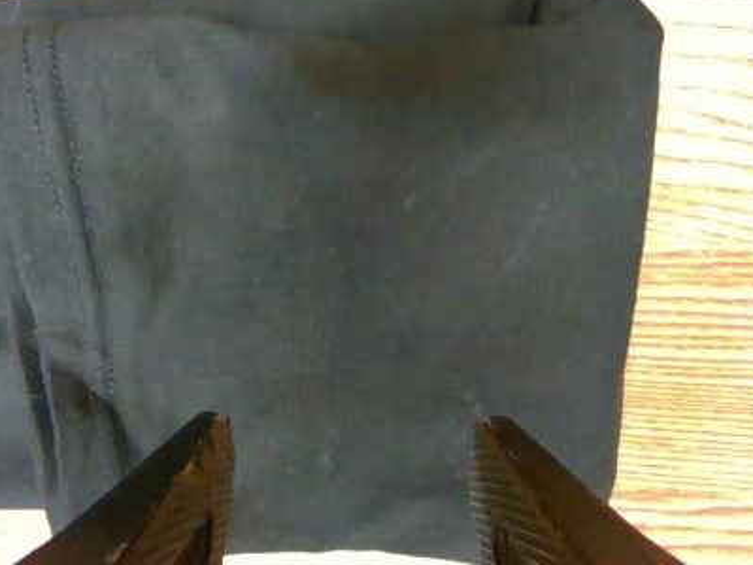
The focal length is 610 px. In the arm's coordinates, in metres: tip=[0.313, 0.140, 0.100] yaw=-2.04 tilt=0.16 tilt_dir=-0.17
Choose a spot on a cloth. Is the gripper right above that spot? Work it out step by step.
Cloth: at (255, 197)
Spot straight below the gripper: (366, 240)
Error right in the image: about -0.035 m
Error up in the image: about 0.014 m
Image right, in the arm's axes = (cos(yaw), sin(yaw)) = (cos(-2.04), sin(-2.04)) = (-0.452, -0.892)
Image up, in the arm's axes = (-sin(yaw), cos(yaw)) = (0.892, -0.452)
Move = error right * image right + error up * image up = -0.035 * (-0.452, -0.892) + 0.014 * (0.892, -0.452) = (0.028, 0.025) m
New position = tip + move = (0.313, 0.140) + (0.028, 0.025) = (0.341, 0.165) m
Length of the move = sqrt(0.028^2 + 0.025^2) = 0.038 m
Lined up (within 0.02 m)? 0.038 >= 0.02, so no
